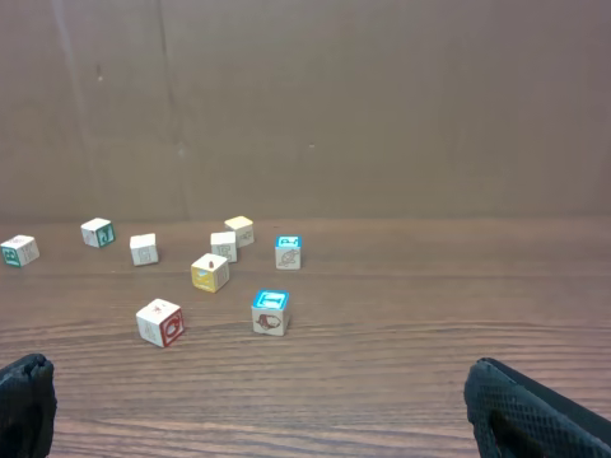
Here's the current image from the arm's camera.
If the bee cube at (269, 309) slides right in the image, does the sideways gap between it and the pale end cube at (159, 317) get smaller? No
If I nudge the bee cube at (269, 309) away from the pale end cube at (159, 317), which way does it travel in the photo, right or left? Right
